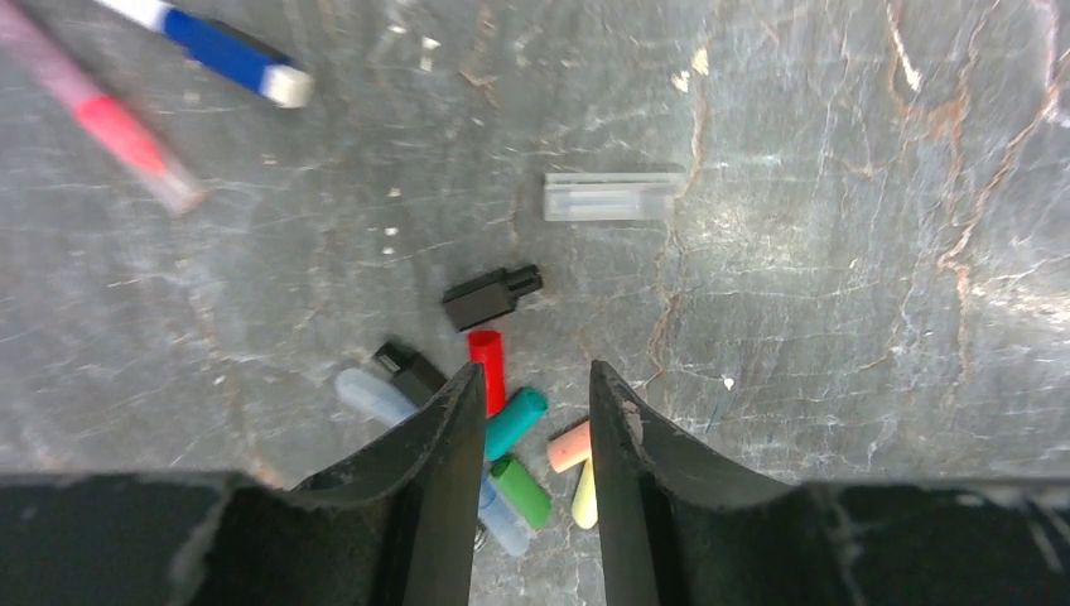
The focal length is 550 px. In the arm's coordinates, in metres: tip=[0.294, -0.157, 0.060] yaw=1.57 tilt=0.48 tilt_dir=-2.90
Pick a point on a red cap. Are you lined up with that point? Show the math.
Red cap: pixel (485, 340)
Going straight down, the gripper lands at: (553, 302)
Gap right in the image ≈ -0.023 m
Gap up in the image ≈ -0.013 m
Image right, in the arm's axes = (cos(yaw), sin(yaw)) = (cos(1.57), sin(1.57)) = (0.001, 1.000)
Image up, in the arm's axes = (-sin(yaw), cos(yaw)) = (-1.000, 0.001)
Move = gap right * image right + gap up * image up = -0.023 * (0.001, 1.000) + (-0.013) * (-1.000, 0.001) = (0.013, -0.023) m
Goal = tip + move = (0.294, -0.157) + (0.013, -0.023) = (0.307, -0.180) m
Length of the move = sqrt(0.013^2 + (-0.023)^2) = 0.026 m
Lined up (within 0.02 m)? 0.026 >= 0.02, so no
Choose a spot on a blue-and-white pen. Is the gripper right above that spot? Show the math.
Blue-and-white pen: pixel (232, 53)
Going straight down, the gripper lands at: (553, 302)
Gap right in the image ≈ -0.090 m
Gap up in the image ≈ 0.080 m
Image right, in the arm's axes = (cos(yaw), sin(yaw)) = (cos(1.57), sin(1.57)) = (0.001, 1.000)
Image up, in the arm's axes = (-sin(yaw), cos(yaw)) = (-1.000, 0.001)
Move = gap right * image right + gap up * image up = -0.090 * (0.001, 1.000) + 0.080 * (-1.000, 0.001) = (-0.080, -0.090) m
Goal = tip + move = (0.294, -0.157) + (-0.080, -0.090) = (0.214, -0.247) m
Length of the move = sqrt((-0.080)^2 + (-0.090)^2) = 0.120 m
Lined up (within 0.02 m)? 0.120 >= 0.02, so no
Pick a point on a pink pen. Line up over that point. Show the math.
Pink pen: pixel (99, 112)
Going straight down, the gripper lands at: (553, 302)
Gap right in the image ≈ -0.139 m
Gap up in the image ≈ 0.064 m
Image right, in the arm's axes = (cos(yaw), sin(yaw)) = (cos(1.57), sin(1.57)) = (0.001, 1.000)
Image up, in the arm's axes = (-sin(yaw), cos(yaw)) = (-1.000, 0.001)
Move = gap right * image right + gap up * image up = -0.139 * (0.001, 1.000) + 0.064 * (-1.000, 0.001) = (-0.064, -0.139) m
Goal = tip + move = (0.294, -0.157) + (-0.064, -0.139) = (0.230, -0.296) m
Length of the move = sqrt((-0.064)^2 + (-0.139)^2) = 0.153 m
Lined up before the move (within 0.02 m)? 0.153 >= 0.02, so no
